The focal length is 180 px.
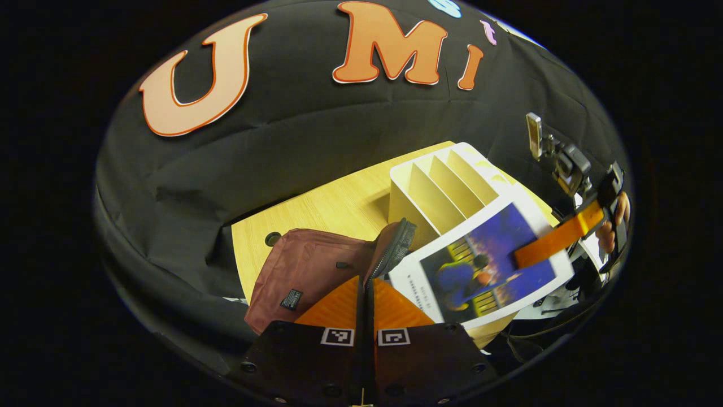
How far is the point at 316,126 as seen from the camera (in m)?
0.394

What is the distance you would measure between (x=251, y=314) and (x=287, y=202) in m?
0.428

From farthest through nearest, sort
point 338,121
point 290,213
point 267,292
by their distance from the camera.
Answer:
point 290,213 > point 338,121 > point 267,292

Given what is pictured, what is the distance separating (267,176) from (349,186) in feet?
0.933

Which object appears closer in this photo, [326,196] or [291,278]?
[291,278]

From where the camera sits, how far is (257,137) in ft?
1.087

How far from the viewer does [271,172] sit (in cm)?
44.6

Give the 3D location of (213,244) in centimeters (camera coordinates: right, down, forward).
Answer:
(-47.2, 13.7, 42.8)

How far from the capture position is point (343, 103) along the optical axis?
1.208 feet

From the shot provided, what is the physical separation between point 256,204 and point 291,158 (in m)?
0.217

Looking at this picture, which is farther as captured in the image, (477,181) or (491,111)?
(491,111)

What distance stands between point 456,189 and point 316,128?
1.333 feet

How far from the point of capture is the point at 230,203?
1.469ft

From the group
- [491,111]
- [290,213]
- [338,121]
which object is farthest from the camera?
[491,111]

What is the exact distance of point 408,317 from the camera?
8.1 centimetres

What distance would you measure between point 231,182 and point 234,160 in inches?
3.23

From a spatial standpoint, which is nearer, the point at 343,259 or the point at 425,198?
the point at 343,259

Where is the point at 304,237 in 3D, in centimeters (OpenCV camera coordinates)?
(-12.4, 7.5, 37.8)

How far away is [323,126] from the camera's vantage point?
0.406m

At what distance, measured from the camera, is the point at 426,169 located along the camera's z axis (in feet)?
1.571

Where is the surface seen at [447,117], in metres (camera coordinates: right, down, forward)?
(0.372, -0.438, 0.627)

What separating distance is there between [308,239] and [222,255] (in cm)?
35.9

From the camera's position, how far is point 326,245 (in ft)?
1.229
